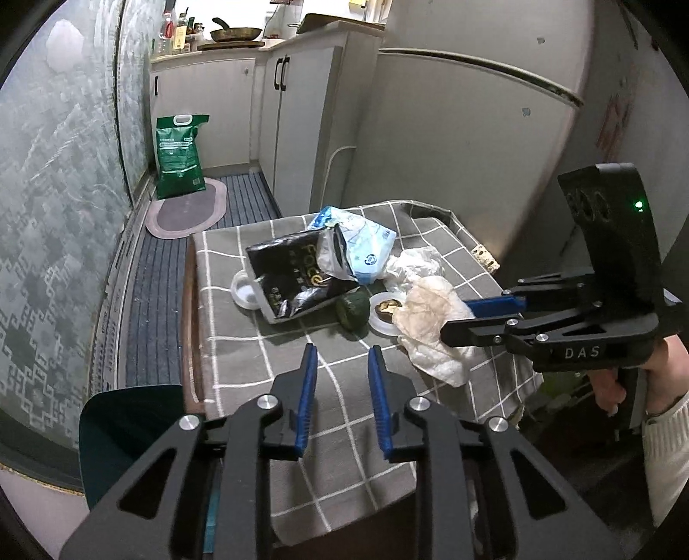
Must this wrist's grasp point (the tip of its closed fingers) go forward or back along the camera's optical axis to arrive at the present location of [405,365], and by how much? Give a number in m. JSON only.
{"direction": "forward", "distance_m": 0.029}

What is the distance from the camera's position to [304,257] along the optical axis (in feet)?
0.598

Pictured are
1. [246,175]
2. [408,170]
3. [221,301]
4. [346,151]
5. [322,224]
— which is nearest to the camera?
[221,301]

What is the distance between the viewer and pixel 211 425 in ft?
0.232

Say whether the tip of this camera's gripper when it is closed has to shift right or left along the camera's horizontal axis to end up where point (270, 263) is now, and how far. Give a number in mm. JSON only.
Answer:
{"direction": "left", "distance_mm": 47}

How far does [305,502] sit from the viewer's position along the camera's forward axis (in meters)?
0.112

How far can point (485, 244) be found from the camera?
295 mm

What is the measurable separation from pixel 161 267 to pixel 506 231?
970 millimetres

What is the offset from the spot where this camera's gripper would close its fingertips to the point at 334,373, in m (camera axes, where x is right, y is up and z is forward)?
(-0.004, -0.016, 0.016)

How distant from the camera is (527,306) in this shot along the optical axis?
0.161m

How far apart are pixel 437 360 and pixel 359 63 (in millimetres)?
570

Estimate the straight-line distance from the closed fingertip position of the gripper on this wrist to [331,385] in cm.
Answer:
2.4

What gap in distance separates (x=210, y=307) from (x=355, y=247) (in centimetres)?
13.1

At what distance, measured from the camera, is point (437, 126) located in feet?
1.016

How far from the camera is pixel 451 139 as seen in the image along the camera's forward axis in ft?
0.966

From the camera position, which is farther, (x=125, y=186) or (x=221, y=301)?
(x=125, y=186)

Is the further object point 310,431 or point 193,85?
point 193,85

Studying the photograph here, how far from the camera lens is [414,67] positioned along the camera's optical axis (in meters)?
0.305

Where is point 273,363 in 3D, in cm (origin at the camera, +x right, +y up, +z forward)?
(-4.2, -4.8, 15.3)

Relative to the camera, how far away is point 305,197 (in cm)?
69.0

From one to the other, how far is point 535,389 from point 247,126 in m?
1.503

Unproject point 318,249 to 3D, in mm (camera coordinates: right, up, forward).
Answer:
(-17, 25, 186)

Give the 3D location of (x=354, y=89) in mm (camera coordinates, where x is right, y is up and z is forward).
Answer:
(26, 417, 452)

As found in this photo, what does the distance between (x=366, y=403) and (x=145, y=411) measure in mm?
364

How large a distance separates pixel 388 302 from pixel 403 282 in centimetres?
2.6

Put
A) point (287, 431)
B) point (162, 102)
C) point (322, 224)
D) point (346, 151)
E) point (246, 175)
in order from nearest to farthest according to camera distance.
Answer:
point (287, 431)
point (322, 224)
point (346, 151)
point (162, 102)
point (246, 175)

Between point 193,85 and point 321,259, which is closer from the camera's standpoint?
point 321,259
